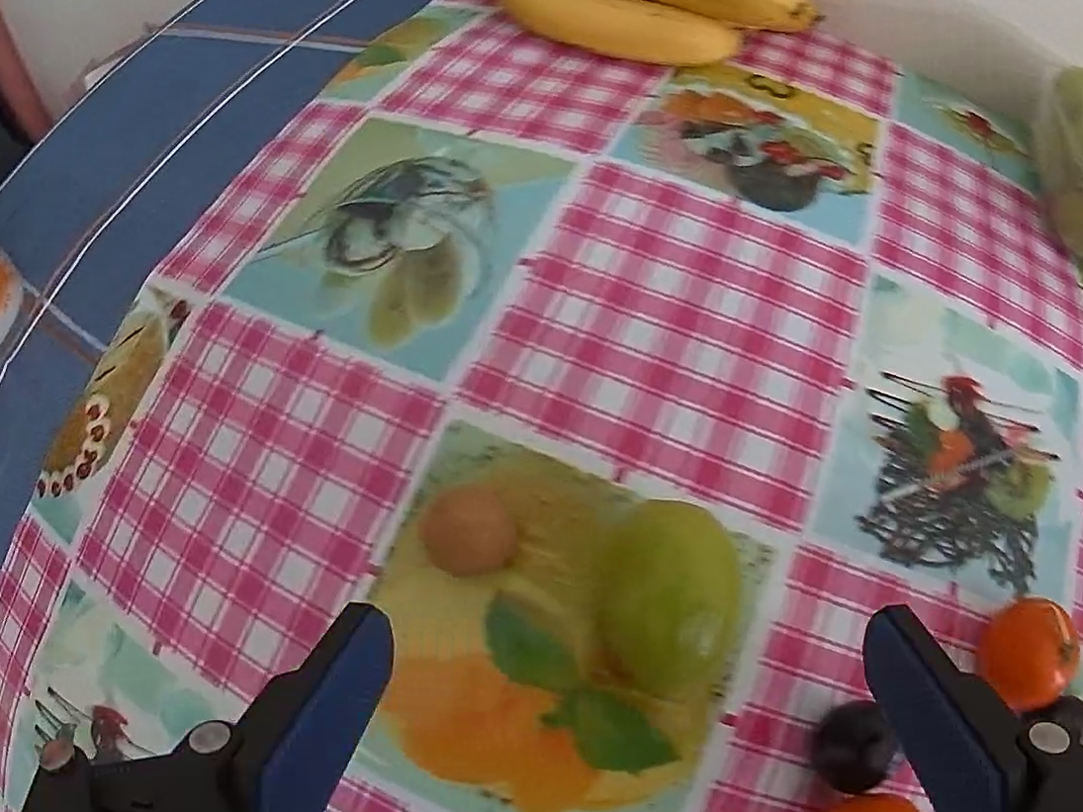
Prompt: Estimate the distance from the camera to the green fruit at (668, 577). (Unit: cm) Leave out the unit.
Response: 15.1

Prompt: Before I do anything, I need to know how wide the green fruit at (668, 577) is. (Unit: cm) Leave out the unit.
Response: 3.6

